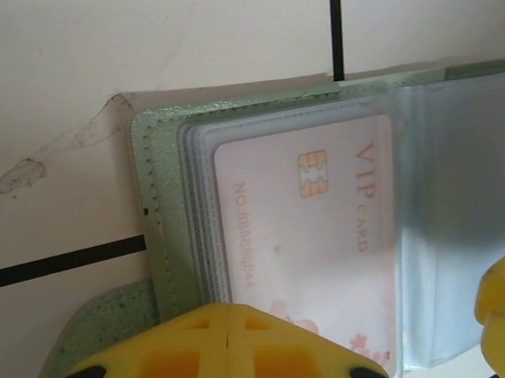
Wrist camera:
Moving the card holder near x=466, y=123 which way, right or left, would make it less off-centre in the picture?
Left
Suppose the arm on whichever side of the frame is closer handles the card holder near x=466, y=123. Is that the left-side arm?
No
